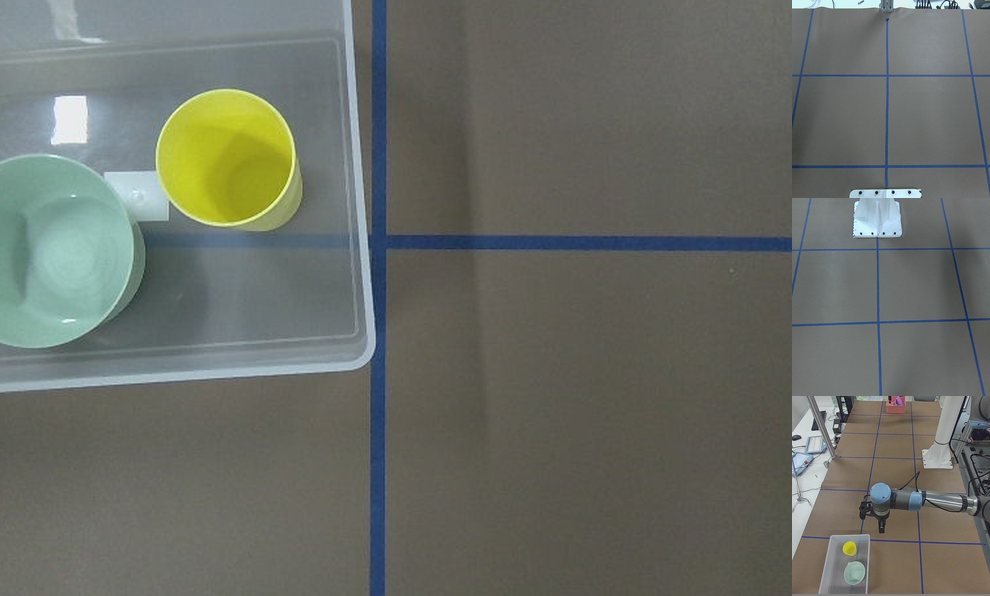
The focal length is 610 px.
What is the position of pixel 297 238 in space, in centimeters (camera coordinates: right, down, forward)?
(-6.5, -4.0, 40.6)

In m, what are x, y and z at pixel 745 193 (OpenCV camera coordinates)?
(0.235, -0.070, 0.405)

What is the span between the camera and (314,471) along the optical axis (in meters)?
0.399

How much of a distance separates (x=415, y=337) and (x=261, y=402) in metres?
0.109

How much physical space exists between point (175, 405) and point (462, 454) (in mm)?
192

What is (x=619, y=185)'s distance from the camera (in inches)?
15.99

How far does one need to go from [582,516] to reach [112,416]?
314 millimetres

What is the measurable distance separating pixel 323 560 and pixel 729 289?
0.322 meters

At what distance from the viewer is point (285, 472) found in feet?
1.311

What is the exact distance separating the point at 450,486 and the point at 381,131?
23.8cm

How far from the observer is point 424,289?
0.404m

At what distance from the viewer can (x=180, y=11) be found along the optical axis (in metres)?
0.412

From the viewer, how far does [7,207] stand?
39.8cm

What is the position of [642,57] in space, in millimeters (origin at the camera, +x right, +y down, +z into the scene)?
(168, -163, 409)

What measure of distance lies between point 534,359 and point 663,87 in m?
0.204

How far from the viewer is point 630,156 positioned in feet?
1.334

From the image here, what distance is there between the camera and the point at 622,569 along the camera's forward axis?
39.6cm

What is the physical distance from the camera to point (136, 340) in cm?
40.3
